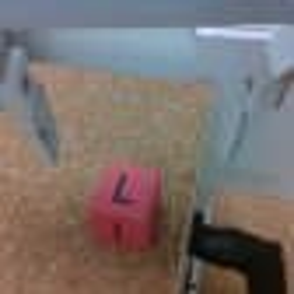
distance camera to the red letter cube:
0.202 meters.
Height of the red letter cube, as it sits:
0.037 meters.
